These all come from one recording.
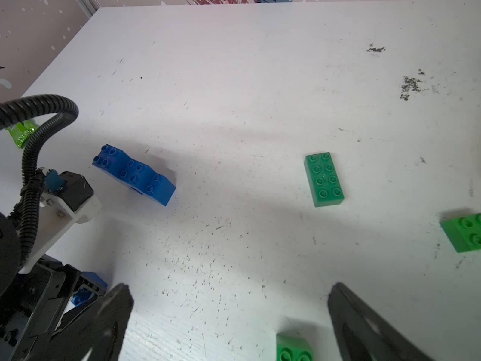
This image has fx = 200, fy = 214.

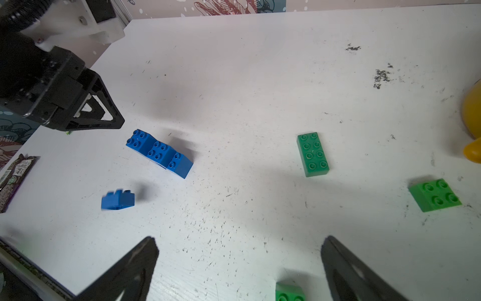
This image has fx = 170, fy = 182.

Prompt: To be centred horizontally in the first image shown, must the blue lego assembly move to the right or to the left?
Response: Right.

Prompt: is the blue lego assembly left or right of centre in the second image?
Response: Left.

